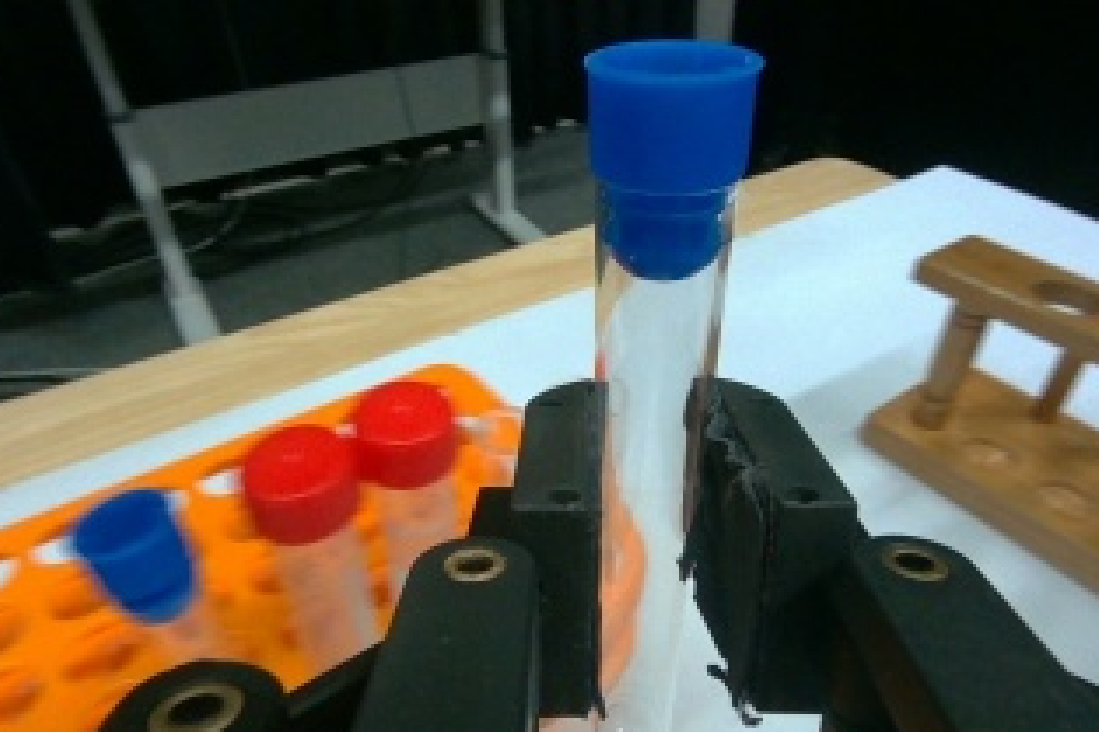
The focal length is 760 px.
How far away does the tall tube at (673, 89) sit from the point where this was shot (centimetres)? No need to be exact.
6 cm
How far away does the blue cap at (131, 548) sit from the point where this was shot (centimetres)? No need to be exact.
12 cm
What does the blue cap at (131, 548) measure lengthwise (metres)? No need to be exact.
0.02 m
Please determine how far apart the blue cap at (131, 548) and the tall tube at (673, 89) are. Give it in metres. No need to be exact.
0.11 m
